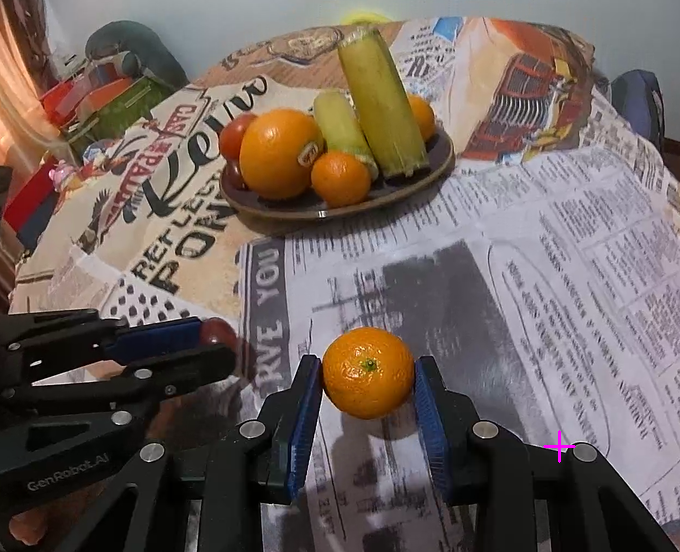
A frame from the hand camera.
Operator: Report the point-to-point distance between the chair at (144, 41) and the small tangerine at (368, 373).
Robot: 169.8 centimetres
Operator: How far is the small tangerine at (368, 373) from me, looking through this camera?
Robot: 10.5 centimetres
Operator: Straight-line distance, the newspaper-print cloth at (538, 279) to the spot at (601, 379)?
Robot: 6.6 centimetres
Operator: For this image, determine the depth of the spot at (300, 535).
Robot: 11.2 centimetres
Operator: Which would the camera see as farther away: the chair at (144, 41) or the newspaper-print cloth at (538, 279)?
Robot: the chair
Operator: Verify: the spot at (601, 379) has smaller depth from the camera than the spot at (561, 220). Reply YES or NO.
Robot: YES
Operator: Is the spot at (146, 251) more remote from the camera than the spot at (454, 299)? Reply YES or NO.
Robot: YES
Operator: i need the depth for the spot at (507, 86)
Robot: 29.1 centimetres
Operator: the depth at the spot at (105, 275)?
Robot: 26.6 centimetres
